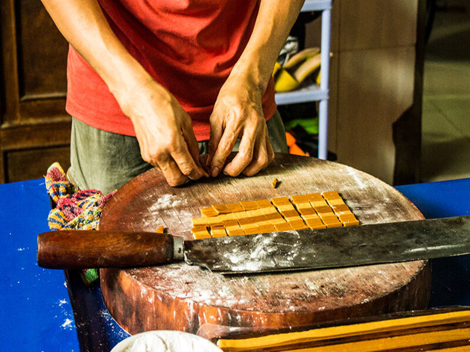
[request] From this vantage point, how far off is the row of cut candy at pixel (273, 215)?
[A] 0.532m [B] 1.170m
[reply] B
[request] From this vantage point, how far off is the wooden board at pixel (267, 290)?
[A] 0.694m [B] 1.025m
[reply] B
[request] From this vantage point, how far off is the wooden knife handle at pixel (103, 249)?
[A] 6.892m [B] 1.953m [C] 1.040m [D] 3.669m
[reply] C
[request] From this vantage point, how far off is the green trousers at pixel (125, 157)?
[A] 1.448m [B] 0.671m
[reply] A
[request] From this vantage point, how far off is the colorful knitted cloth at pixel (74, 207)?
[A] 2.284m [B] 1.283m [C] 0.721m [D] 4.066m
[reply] B
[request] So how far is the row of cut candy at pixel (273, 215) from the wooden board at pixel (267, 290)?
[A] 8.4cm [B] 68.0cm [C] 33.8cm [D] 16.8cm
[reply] D
